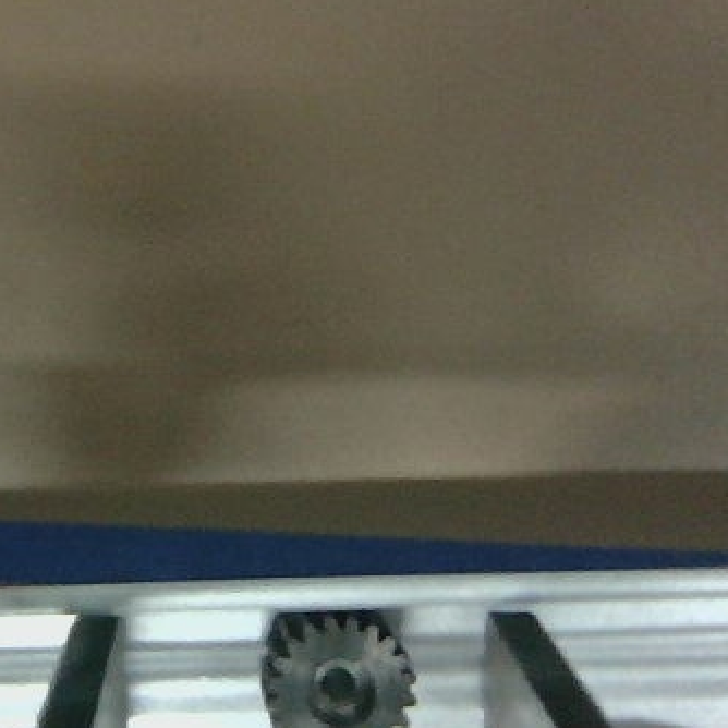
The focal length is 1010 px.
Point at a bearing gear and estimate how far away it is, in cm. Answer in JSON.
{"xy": [336, 670], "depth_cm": 14.4}
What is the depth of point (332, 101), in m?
0.141
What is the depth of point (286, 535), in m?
0.152
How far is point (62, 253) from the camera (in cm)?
14.3
